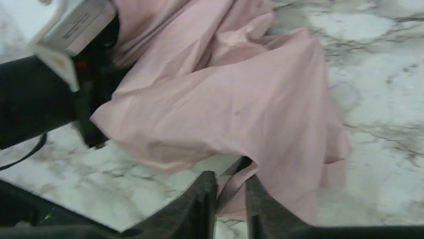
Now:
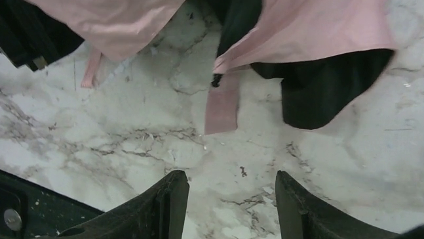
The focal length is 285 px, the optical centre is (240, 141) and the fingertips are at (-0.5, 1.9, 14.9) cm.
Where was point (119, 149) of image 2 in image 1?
[128, 173]
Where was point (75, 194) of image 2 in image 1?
[84, 209]
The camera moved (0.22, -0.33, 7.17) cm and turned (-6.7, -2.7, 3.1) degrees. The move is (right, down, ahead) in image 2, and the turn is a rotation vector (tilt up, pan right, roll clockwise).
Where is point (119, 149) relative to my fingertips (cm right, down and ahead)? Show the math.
Same point in image 1: (128, 173)
Lens distortion: small
Corrected for the turn = (128, 173) rotated by (6.7, 2.7, -3.1) degrees = (145, 145)
Disparity in x = 145 − 119 = 26 px
Pixels from centre = 145 − 240 = -95 px
Depth = (focal length × move right − pixels from centre × move ahead) ÷ disparity = (285 × 0.22 − (-95) × 7.17) ÷ 26 = (62.7 − (-681.15)) ÷ 26 = 743.85 ÷ 26 = 28.6 cm
Right of the camera = (x − centre x) × depth ÷ focal length = (119 − 240) × 28.6 ÷ 285 = -12.1 cm
Down from the camera = (y − centre y) × depth ÷ focal length = (149 − 141) × 28.6 ÷ 285 = 0.8 cm
Offset = (right, down, depth) − fingertips = (-12.1, 0.8, 28.6) − (-0.5, 1.9, 14.9) = (-11.6, -1.1, 13.7) cm
Between the fingers? no
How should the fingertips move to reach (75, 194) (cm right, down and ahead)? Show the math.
Same point in image 1: (84, 209)
Lens distortion: small
Corrected for the turn = (84, 209) rotated by (6.7, 2.7, -3.1) degrees = (107, 181)
Disparity in x = 107 − 75 = 32 px
Pixels from centre = 107 − 240 = -133 px
Depth = (focal length × move right − pixels from centre × move ahead) ÷ disparity = (285 × 0.22 − (-133) × 7.17) ÷ 32 = (62.7 − (-953.61)) ÷ 32 = 1016.31 ÷ 32 = 31.8 cm
Right of the camera ≈ -18.6 cm
Down from the camera ≈ 6.0 cm
Offset = (right, down, depth) − fingertips = (-18.6, 6.0, 31.8) − (-0.5, 1.9, 14.9) = (-18.1, 4.1, 16.9) cm
Between the fingers? no
